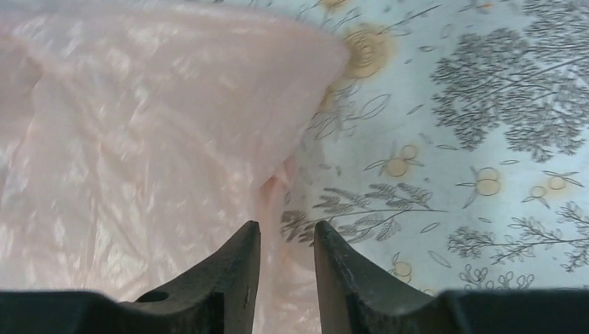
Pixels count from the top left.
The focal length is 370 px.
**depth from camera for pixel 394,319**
Estimated at 4.2 cm.

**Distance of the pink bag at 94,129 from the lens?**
Close to 24.7 cm.

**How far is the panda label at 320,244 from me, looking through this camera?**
There isn't a panda label in this view.

